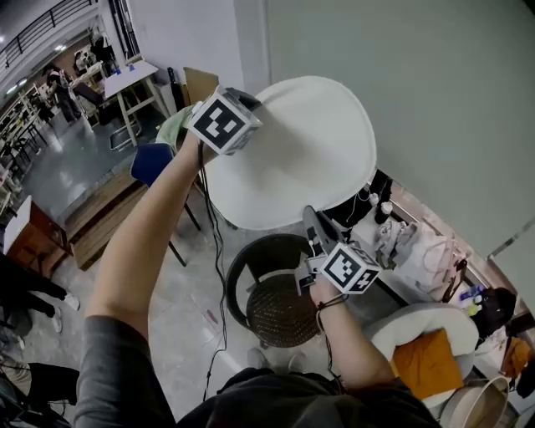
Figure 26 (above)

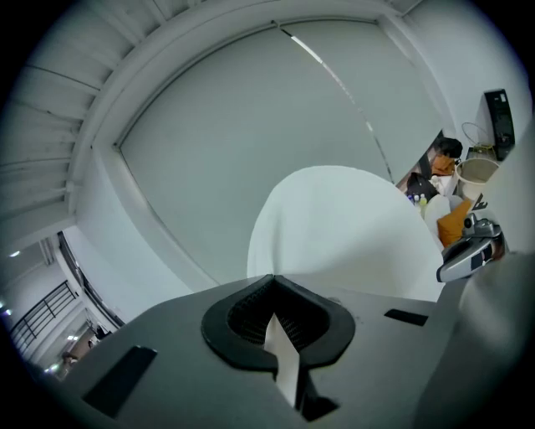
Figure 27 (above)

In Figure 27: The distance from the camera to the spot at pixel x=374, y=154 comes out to seventy-three centimetres.
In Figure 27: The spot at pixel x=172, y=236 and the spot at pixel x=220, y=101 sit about one hundred centimetres from each other.
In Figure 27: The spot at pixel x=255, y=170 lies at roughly seventy-three centimetres from the camera.
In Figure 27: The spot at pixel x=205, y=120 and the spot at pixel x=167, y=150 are thirty-two centimetres apart.
